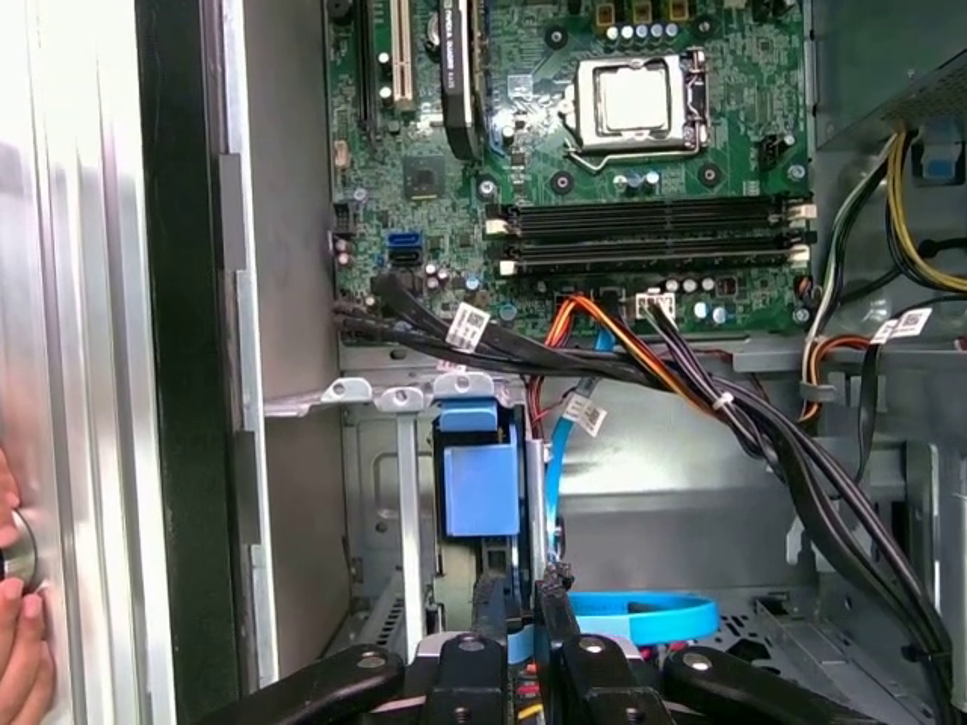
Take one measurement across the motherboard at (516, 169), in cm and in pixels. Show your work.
True span ≈ 24.3 cm
Edges: (333, 169), (809, 169)
Span in pixels = 809 - 333 = 476 px
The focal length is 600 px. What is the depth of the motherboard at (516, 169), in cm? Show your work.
Depth = focal length * true span / span in pixels = 600 * 24.3 / 476 = 30.6 cm
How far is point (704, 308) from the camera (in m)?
0.298
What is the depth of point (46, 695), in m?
0.341
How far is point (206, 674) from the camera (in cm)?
16.1
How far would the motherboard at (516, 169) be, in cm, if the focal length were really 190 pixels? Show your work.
Depth = focal length * true span / span in pixels = 190 * 24.3 / 476 = 9.7 cm
